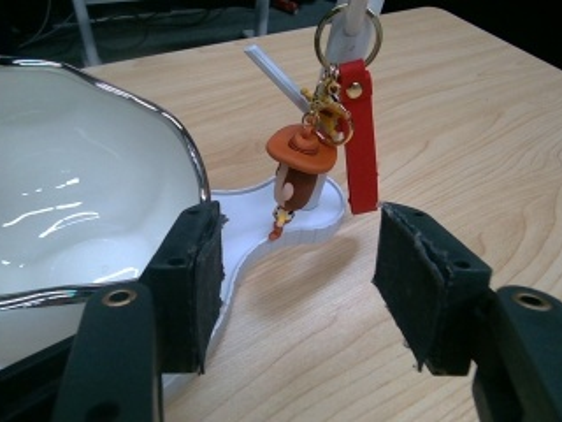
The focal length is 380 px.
Tell me which of pixel (411, 109) and pixel (79, 85) is more distant from the lens.
pixel (411, 109)
I need to know which of the keychain at pixel (304, 166) and pixel (267, 310) is farther from the camera.
pixel (267, 310)
What distance is there between pixel (7, 72) and the keychain at pixel (304, 166) (centimeters)?
about 13.7 cm
